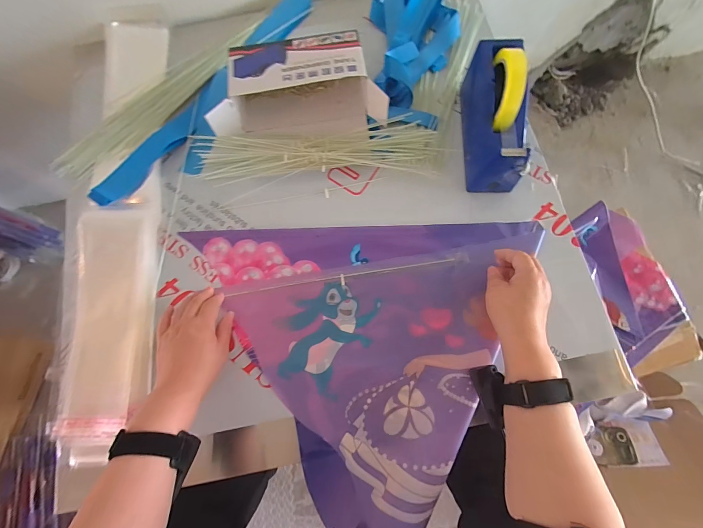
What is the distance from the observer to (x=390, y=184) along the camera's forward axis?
0.519 m

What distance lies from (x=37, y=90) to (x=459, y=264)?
4.123ft

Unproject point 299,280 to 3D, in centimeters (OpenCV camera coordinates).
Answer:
(-7.9, 2.5, 48.1)

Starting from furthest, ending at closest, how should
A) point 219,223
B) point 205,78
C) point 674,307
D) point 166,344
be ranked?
point 674,307 → point 205,78 → point 219,223 → point 166,344

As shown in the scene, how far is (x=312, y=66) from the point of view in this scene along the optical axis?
0.484 metres

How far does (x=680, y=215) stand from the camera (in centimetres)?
92.8

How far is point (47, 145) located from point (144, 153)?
2.499 feet

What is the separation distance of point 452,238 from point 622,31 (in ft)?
3.135

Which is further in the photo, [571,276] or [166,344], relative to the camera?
[571,276]

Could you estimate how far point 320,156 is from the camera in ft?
1.659

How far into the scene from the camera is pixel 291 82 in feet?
1.564

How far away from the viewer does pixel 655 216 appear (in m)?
0.964

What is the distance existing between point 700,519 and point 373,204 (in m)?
0.996

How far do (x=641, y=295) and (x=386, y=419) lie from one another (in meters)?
0.735

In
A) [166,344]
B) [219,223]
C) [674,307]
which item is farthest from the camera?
[674,307]

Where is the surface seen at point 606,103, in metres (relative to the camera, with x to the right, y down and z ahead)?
(0.827, -0.520, 1.026)

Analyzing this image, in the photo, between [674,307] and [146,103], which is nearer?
[146,103]

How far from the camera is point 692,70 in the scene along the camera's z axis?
1.015 meters

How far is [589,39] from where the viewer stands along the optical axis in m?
0.894

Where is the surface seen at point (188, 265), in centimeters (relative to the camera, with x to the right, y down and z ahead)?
(-25.4, 0.2, 49.4)

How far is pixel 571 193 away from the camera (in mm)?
1013

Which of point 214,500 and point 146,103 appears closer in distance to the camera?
point 214,500

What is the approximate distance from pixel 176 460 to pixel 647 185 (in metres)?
1.358
